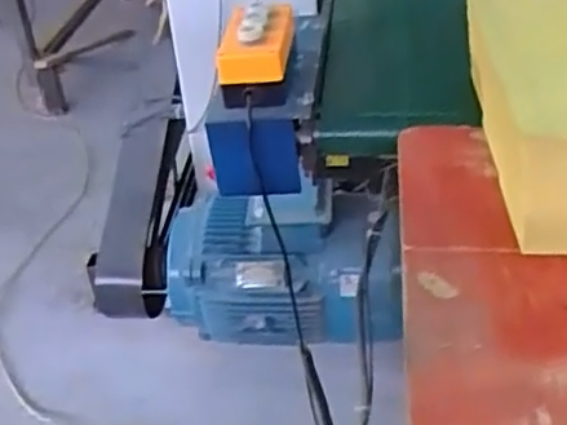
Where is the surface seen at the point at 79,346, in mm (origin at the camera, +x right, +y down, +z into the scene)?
(-470, 309, 1842)

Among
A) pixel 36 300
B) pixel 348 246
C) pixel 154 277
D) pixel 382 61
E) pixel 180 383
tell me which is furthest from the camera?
pixel 36 300

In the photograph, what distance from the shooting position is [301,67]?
960 mm

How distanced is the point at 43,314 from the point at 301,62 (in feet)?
3.99

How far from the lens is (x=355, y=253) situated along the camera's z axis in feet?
4.59

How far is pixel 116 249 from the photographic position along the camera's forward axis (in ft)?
5.89

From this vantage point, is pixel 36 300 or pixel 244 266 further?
pixel 36 300

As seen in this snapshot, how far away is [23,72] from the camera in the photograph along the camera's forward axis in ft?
8.06

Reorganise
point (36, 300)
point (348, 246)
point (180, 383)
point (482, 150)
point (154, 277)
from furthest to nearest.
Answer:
point (36, 300) → point (180, 383) → point (154, 277) → point (348, 246) → point (482, 150)

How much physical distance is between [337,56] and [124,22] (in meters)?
1.94

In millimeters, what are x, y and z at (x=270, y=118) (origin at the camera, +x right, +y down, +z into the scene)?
(-14, -106, 881)

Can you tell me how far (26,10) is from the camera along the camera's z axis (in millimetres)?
2489

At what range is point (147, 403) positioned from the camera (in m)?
1.77

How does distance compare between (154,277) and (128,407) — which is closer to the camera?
(154,277)

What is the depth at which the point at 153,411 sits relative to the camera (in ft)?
5.80

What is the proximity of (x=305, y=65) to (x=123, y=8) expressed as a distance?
80.58 inches

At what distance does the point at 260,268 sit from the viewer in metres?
1.46

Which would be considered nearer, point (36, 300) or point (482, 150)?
point (482, 150)

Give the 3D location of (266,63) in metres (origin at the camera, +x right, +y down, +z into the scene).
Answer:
(-0.018, -0.163, 0.860)

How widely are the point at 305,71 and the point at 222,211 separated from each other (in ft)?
1.84

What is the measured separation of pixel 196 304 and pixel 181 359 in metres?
0.35

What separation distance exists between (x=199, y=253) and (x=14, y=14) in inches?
56.65

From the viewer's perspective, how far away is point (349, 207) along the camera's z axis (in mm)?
1432
